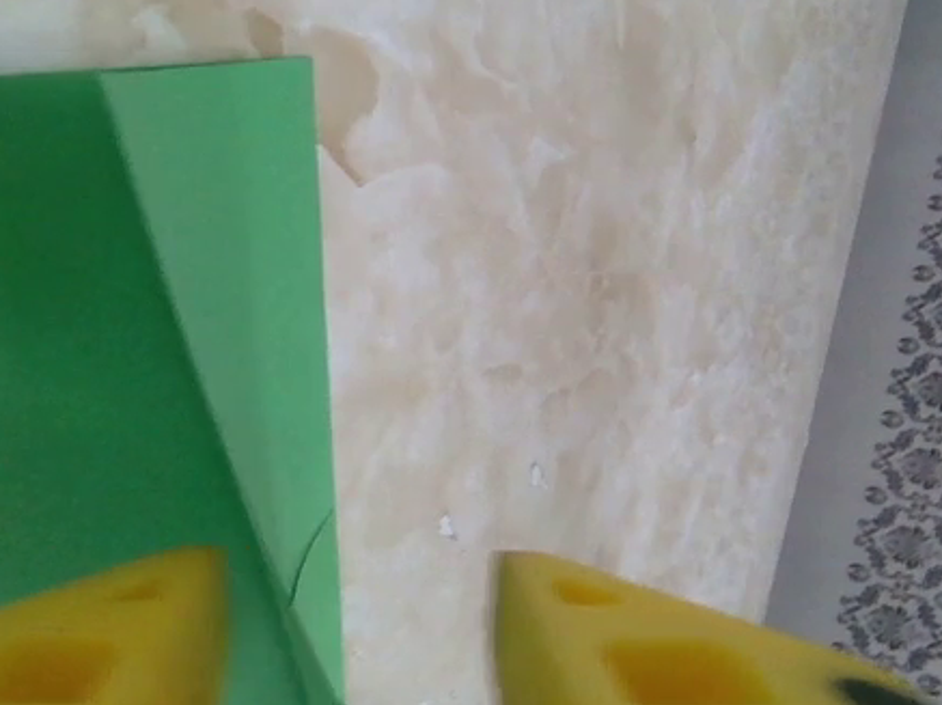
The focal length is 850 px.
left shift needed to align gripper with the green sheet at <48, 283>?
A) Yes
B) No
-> A) Yes
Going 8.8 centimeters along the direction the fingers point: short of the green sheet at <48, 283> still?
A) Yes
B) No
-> B) No
